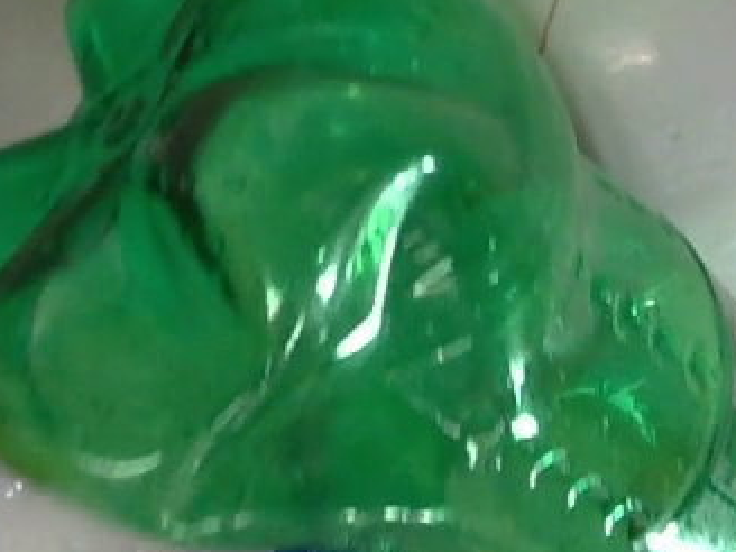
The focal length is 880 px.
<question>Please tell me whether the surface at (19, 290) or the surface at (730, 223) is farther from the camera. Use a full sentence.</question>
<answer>Measured from the camera, the farther of the surface at (19, 290) and the surface at (730, 223) is the surface at (730, 223).</answer>
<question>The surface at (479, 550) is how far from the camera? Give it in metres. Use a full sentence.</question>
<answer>From the viewpoint of this photo, the surface at (479, 550) is 0.092 m away.</answer>
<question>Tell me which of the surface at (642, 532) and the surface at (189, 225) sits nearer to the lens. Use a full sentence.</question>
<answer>In this photo, of the surface at (642, 532) and the surface at (189, 225), the one closer to the camera is the surface at (189, 225).</answer>
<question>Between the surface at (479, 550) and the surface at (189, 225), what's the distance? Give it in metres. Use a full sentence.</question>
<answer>Between the surface at (479, 550) and the surface at (189, 225), the distance is 0.047 m.</answer>
